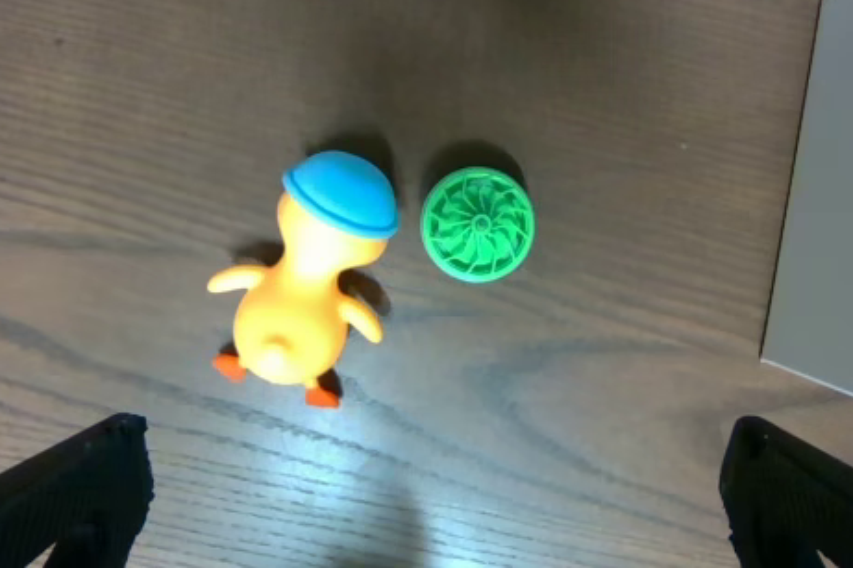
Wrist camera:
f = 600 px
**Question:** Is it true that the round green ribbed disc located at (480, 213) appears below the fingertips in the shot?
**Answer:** No.

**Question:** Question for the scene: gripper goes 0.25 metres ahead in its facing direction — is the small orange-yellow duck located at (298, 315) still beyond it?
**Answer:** No.

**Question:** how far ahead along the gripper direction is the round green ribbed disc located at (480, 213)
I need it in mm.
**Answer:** 175 millimetres.

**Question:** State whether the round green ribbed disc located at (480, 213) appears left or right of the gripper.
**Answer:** Right.

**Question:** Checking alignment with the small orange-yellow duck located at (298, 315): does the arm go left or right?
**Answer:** Left.

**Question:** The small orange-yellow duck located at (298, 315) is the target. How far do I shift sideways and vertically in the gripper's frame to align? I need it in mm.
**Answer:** 54 millimetres to the left, 69 millimetres down.

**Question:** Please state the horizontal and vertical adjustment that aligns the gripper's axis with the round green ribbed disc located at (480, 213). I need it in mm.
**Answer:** 24 millimetres to the right, 37 millimetres down.

